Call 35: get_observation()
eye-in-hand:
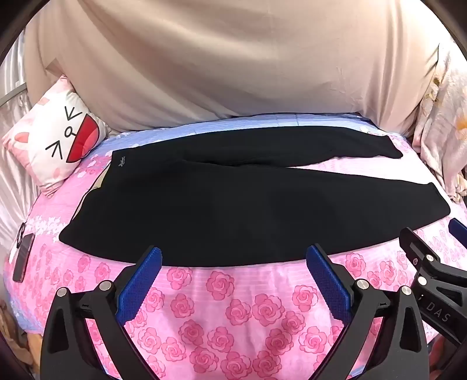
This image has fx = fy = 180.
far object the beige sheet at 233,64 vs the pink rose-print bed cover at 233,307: The beige sheet.
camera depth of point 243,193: 0.31 m.
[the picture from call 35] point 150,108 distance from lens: 0.48 m.
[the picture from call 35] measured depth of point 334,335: 0.14 m.
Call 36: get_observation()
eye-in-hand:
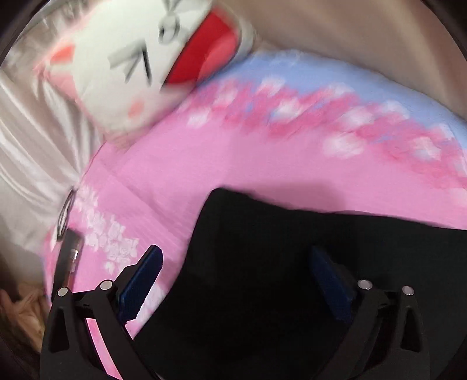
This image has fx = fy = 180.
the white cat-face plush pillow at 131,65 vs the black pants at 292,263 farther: The white cat-face plush pillow.
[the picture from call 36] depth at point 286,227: 0.13 m.
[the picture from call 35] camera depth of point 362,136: 0.42 m.
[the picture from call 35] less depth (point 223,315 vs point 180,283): Point 223,315.
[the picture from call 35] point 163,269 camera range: 0.22 m.
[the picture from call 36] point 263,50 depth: 0.32 m.
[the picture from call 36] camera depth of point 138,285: 0.08 m.
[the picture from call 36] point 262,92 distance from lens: 0.24 m.
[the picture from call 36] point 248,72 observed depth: 0.29 m.
